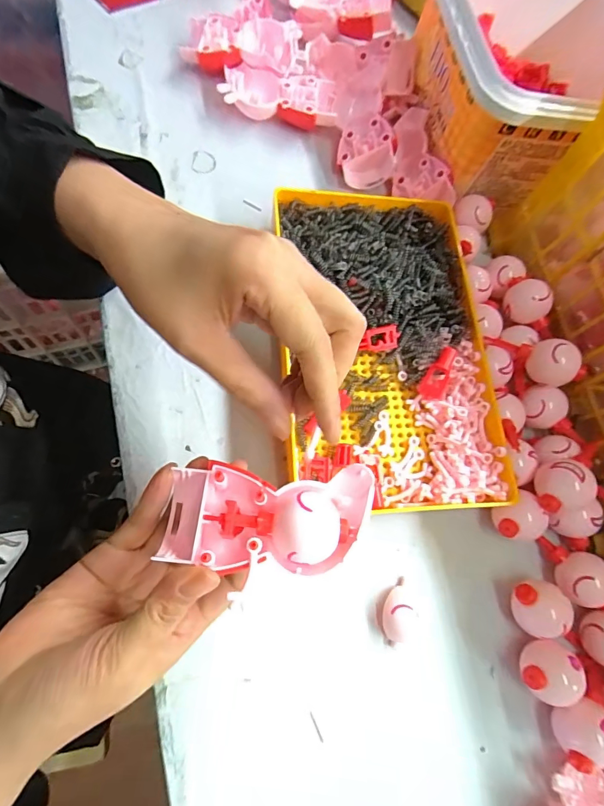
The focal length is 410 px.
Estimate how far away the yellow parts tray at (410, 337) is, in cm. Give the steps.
Endpoints: (396, 198), (396, 511)
Real size ≈ 23.1 cm
Size in pixels = 511 - 198 = 313 px
Depth = focal length · real size / size in pixels = 410 · 23.1 / 313 = 30.3 cm
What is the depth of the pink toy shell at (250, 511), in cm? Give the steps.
Endpoints: (168, 506), (371, 508)
Real size ≈ 10.2 cm
Size in pixels = √((371 - 168)² + (508 - 506)²) = 203 px
Depth = focal length · real size / size in pixels = 410 · 10.2 / 203 = 20.6 cm
